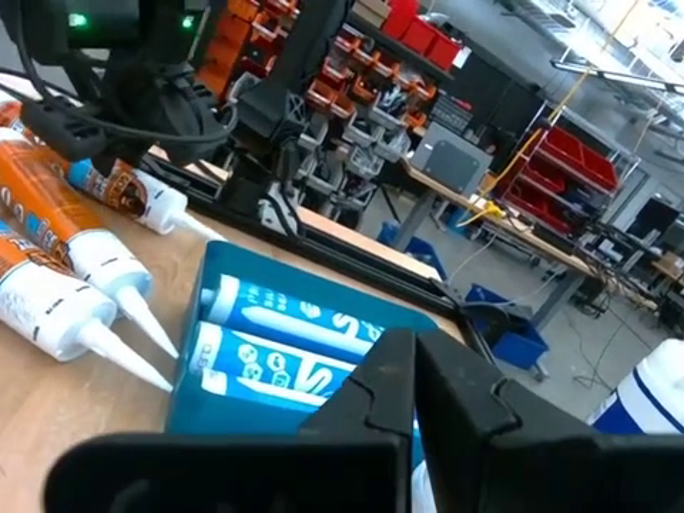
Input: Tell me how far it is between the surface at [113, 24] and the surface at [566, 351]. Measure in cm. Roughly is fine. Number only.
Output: 361
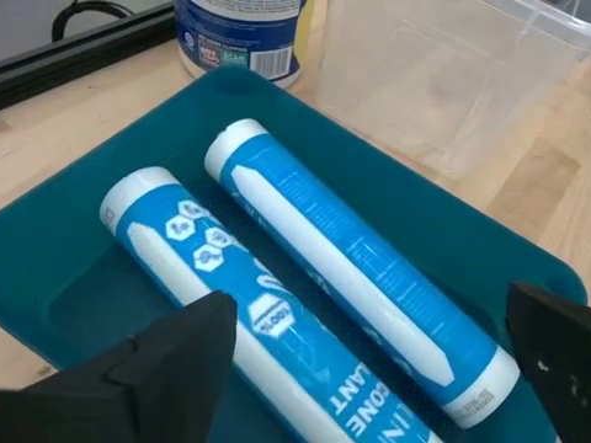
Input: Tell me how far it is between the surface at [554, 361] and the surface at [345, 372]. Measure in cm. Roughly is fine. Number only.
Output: 13
